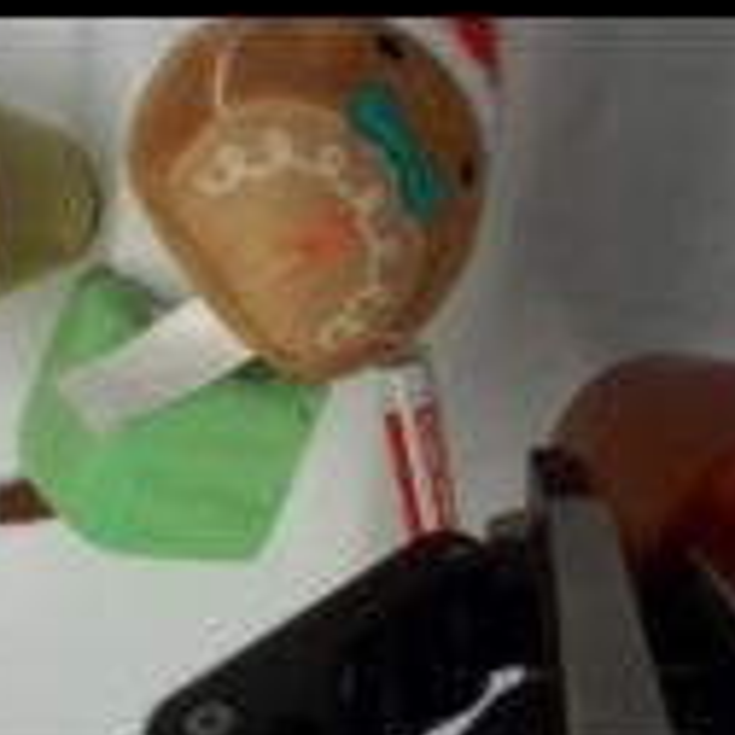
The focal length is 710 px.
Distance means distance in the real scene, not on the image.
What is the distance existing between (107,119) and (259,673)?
22.3 centimetres

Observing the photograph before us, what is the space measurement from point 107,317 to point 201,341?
0.04 meters

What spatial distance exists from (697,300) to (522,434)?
0.254 feet

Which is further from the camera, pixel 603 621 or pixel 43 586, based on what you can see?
pixel 43 586

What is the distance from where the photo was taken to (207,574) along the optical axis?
0.29 metres

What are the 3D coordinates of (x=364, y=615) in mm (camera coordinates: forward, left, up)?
(95, 0, -34)

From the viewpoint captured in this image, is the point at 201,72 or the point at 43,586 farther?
the point at 43,586

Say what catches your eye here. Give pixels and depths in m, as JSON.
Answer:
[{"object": "green block", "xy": [172, 446], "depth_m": 0.235}, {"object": "round brown gingerbread-like toy", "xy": [306, 201], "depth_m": 0.172}]

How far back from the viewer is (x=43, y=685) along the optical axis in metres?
0.31

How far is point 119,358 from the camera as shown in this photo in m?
0.22

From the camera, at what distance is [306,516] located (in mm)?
276

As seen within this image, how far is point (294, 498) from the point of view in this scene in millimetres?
275

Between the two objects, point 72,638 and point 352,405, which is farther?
point 72,638

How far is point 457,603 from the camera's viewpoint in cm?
10.4

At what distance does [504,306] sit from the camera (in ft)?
0.81

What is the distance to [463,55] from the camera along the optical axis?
192 mm

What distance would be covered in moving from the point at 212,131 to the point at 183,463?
11.4cm

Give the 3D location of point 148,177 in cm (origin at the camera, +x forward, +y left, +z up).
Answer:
(18.6, 5.5, 4.8)
